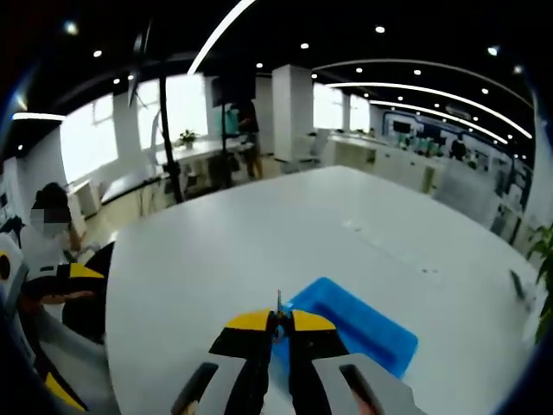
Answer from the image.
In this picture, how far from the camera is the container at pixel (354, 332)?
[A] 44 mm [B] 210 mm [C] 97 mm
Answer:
B
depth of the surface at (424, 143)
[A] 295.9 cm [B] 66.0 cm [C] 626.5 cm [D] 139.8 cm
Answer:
A
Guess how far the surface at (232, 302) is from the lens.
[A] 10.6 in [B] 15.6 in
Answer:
A
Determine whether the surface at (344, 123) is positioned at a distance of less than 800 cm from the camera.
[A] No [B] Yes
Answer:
B
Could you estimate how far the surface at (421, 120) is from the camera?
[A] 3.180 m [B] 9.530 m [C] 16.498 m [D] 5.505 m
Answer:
A
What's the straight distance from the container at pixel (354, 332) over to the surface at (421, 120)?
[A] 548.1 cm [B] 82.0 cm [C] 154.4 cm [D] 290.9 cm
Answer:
A
